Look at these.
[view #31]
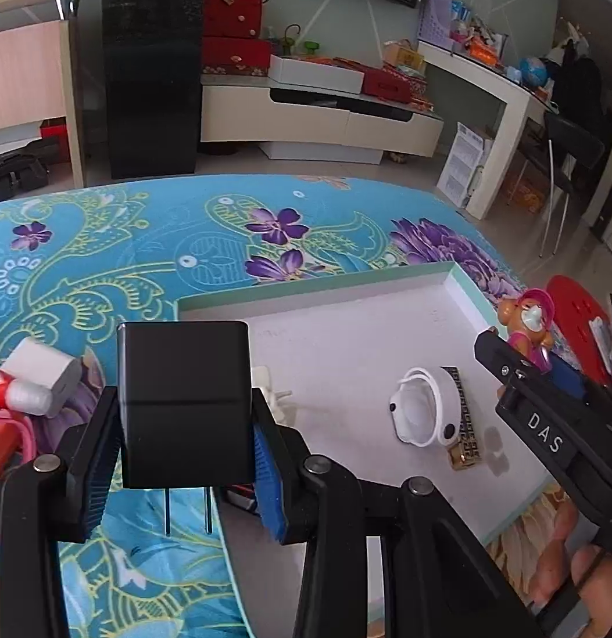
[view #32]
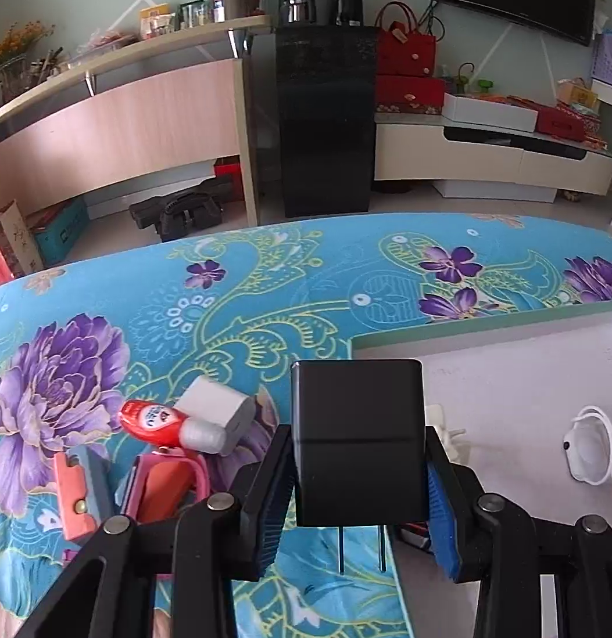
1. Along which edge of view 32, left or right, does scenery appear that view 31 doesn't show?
left
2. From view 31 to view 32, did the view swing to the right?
no
